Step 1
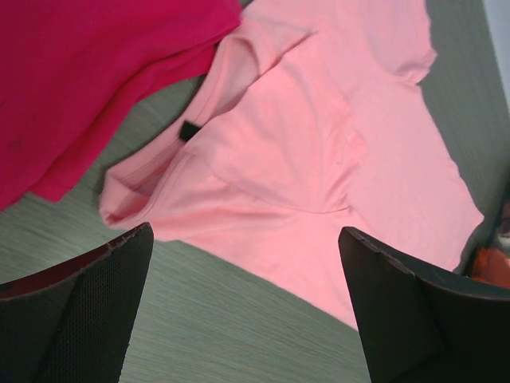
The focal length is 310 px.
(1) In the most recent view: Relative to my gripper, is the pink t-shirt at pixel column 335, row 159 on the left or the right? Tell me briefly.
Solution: Should be right.
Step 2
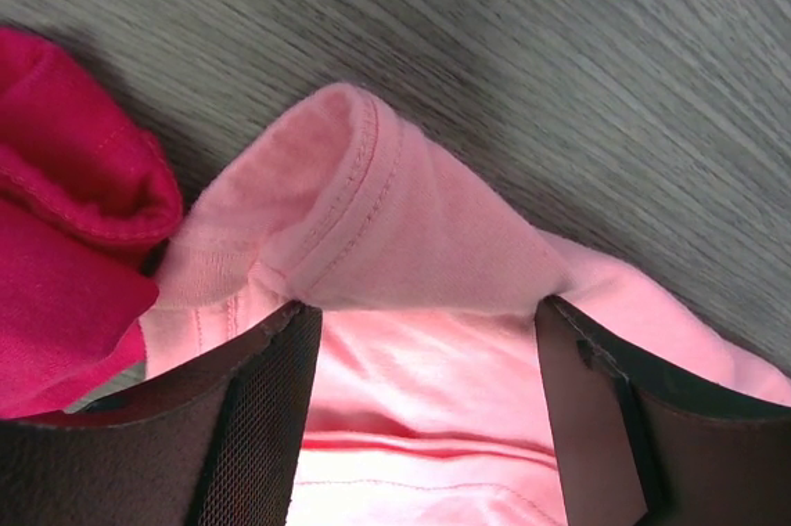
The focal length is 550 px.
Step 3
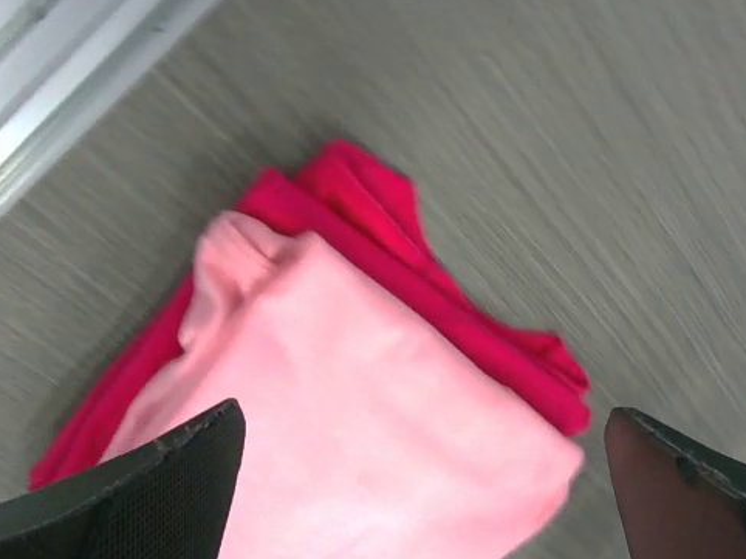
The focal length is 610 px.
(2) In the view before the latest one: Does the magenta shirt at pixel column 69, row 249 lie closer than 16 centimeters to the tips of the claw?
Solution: Yes.
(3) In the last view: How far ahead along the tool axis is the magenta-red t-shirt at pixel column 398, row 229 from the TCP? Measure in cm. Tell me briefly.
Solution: That'd be 15.6 centimeters.
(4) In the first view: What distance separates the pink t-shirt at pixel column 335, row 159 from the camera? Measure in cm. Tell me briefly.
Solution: It's 35.4 centimeters away.
